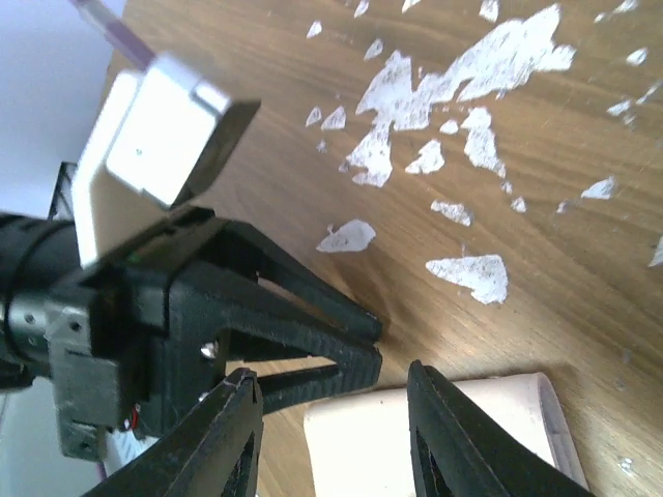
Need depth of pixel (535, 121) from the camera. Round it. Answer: 14 centimeters.
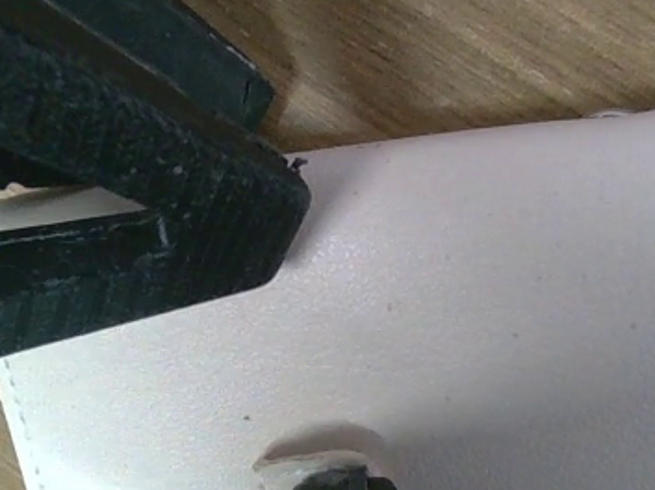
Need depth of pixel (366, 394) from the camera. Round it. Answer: 9 centimeters.
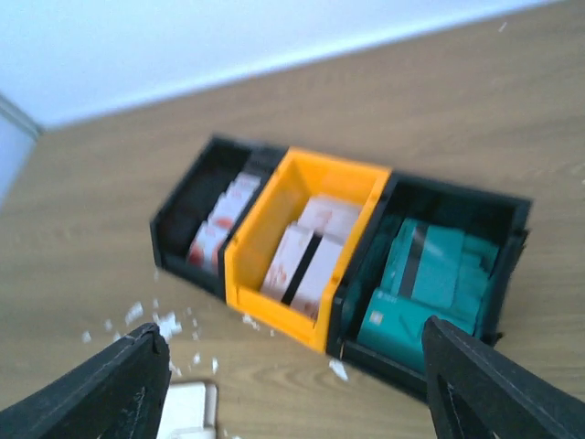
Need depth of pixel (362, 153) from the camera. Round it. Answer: 47 centimeters.
